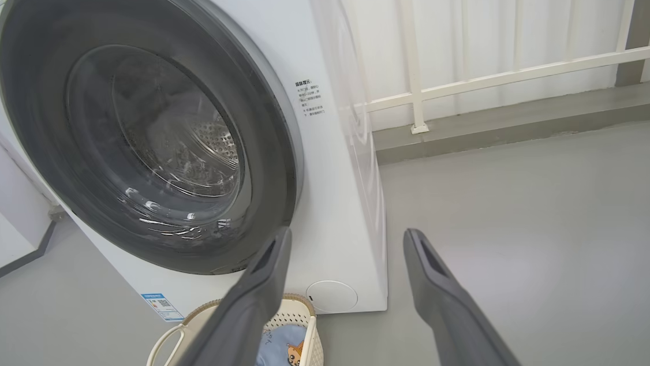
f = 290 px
How far away does the surface at (x=168, y=11) sit from the point where this was shot? (Unit: inches) A rough figure will do.
Answer:
12 inches
So how far away from us is the surface at (x=437, y=48) in this picture? (Unit: inches) A rough figure will do.
Answer:
43 inches
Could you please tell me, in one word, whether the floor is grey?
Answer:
Yes
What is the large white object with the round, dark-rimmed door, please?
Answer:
A front-loading washing machine
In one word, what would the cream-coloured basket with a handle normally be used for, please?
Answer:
Laundry
